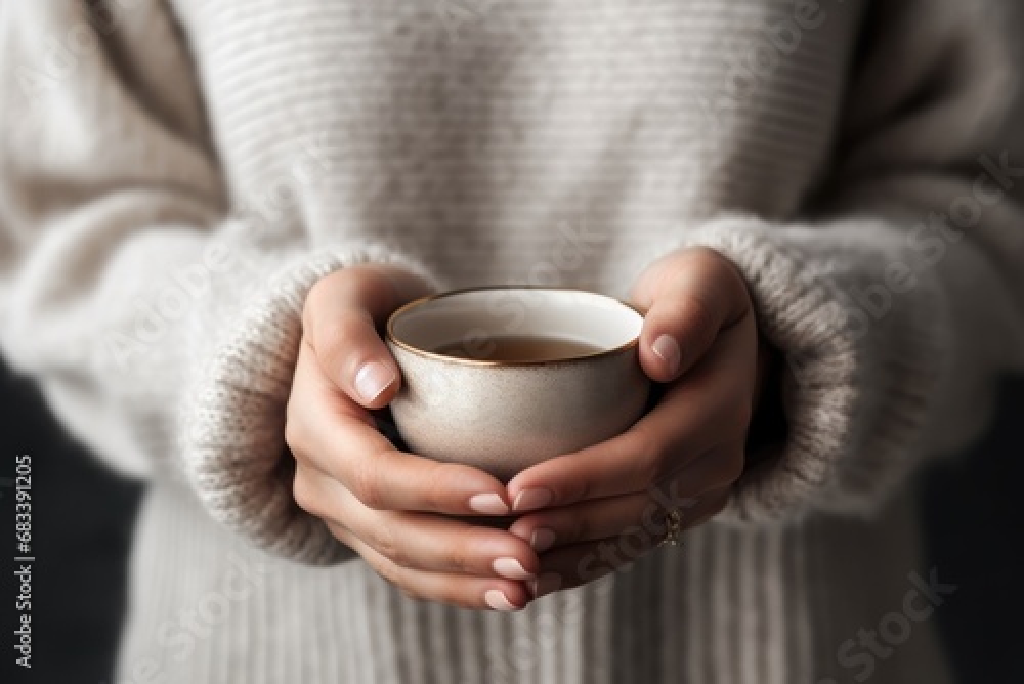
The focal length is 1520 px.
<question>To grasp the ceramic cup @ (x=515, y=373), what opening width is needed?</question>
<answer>8.0 cm</answer>
